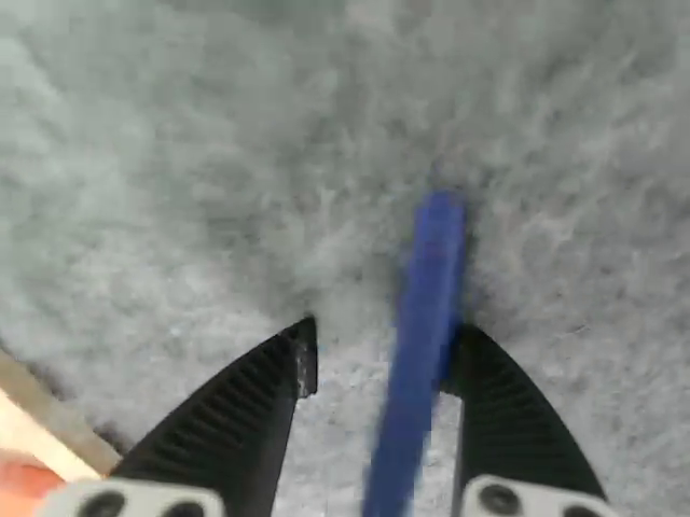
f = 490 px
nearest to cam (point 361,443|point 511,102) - Point 511,102.
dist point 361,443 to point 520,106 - 10 centimetres.
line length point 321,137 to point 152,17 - 4 centimetres.
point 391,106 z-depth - 10 centimetres.
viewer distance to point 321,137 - 10 centimetres.
